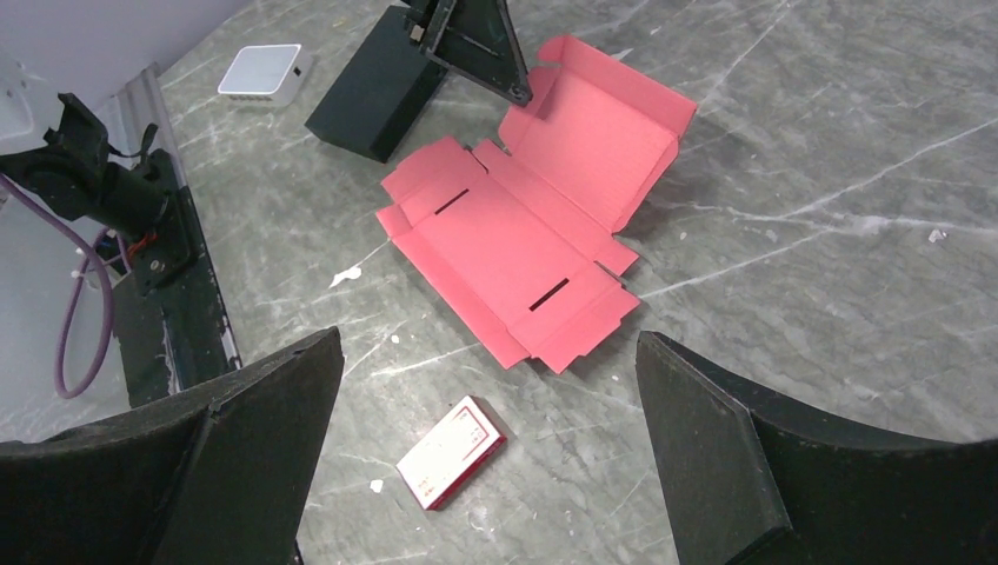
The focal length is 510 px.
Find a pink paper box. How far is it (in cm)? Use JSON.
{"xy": [504, 220], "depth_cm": 39.8}
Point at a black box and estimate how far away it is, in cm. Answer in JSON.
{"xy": [365, 114], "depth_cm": 47.7}
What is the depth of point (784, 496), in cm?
7.1
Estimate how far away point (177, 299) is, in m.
0.505
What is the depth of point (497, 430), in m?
0.330
